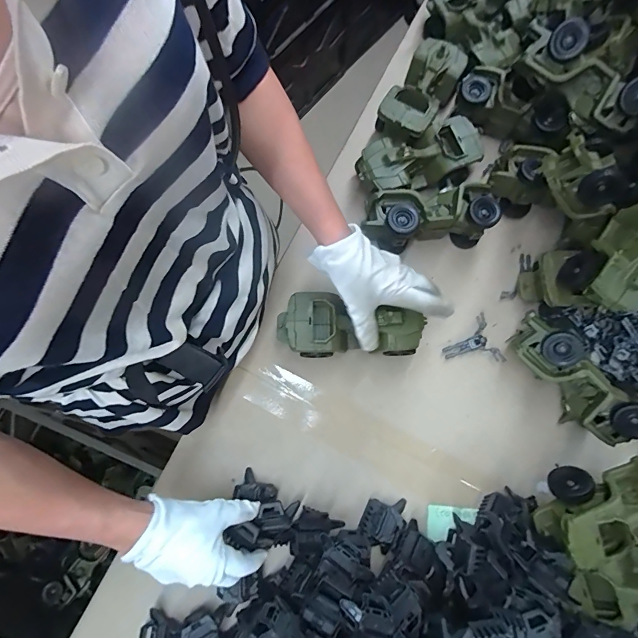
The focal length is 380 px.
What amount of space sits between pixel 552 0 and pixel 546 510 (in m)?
0.672

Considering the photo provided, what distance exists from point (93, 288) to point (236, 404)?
337mm

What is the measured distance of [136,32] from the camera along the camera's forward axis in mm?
175

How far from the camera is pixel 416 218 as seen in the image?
0.516 meters

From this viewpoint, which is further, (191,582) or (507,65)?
(507,65)

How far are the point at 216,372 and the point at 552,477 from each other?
0.400 metres

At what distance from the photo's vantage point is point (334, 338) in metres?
0.492

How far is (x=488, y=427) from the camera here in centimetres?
53.2

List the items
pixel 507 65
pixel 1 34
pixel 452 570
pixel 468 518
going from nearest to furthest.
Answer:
pixel 1 34, pixel 452 570, pixel 468 518, pixel 507 65

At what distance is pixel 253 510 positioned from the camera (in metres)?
0.460

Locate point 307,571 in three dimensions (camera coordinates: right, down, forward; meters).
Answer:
(-0.013, 0.303, 0.461)

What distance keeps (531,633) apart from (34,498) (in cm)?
51.0

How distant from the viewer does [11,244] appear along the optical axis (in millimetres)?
169

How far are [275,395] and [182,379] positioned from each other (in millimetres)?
178

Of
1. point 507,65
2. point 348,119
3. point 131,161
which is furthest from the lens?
point 348,119

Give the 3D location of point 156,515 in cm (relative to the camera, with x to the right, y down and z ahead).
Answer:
(-16.4, 19.9, 38.9)

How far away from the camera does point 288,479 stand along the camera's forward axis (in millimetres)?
504

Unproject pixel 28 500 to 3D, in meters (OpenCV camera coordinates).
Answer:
(-0.252, 0.158, 0.333)

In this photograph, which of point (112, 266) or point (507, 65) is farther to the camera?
point (507, 65)

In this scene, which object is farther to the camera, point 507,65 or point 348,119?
point 348,119

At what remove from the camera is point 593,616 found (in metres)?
0.425

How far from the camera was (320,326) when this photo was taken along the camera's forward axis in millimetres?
506

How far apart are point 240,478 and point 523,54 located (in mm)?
669
